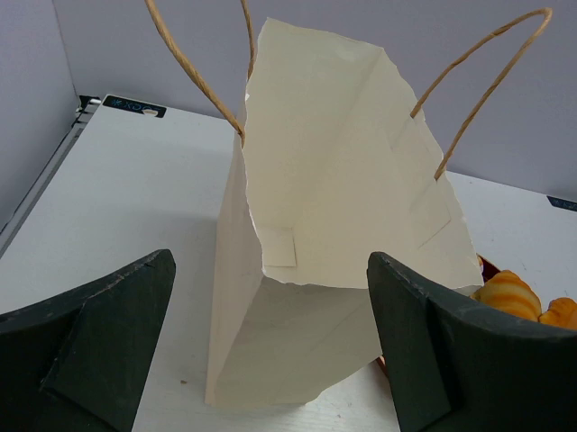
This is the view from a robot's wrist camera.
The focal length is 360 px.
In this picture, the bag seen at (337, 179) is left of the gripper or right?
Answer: Right
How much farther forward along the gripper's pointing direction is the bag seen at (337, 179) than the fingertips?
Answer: 22 cm
